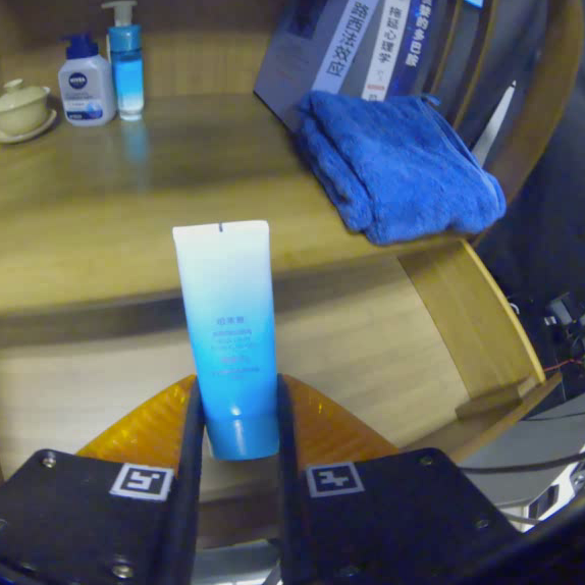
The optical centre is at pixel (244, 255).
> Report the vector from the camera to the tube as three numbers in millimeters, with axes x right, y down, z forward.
[-8, -2, 124]
